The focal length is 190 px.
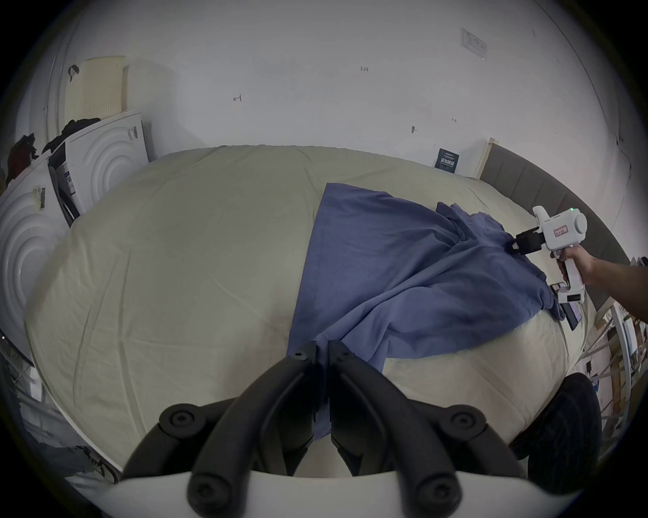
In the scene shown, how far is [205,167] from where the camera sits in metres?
0.521

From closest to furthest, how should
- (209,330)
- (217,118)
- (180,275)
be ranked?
(209,330), (180,275), (217,118)

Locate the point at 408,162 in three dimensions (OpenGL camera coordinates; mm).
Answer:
(429, 499, -836)

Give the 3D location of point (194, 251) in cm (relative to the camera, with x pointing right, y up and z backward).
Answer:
(-19.0, 1.3, -24.1)

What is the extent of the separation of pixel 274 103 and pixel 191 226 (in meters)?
0.892

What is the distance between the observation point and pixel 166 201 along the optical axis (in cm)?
34.3

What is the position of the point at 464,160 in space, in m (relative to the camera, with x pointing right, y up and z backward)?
(0.966, 0.684, -0.972)

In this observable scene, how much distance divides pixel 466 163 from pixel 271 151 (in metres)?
1.264

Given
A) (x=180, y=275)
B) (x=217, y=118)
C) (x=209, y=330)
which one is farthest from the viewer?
(x=217, y=118)

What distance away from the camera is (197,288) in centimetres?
19.9

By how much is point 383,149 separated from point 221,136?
0.937 m

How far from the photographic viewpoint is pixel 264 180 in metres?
0.439

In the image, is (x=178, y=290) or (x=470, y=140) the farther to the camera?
(x=470, y=140)

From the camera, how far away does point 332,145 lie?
94.2cm

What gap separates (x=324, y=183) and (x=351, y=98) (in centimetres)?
74.3

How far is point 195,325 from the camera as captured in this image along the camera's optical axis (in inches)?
6.58

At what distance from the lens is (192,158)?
63.5 centimetres

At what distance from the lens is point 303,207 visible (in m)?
0.351

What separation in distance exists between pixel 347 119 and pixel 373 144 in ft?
0.685

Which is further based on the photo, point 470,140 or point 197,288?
point 470,140

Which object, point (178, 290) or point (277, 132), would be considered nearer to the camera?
point (178, 290)

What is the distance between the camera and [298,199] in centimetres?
37.4

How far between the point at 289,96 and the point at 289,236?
93.4cm
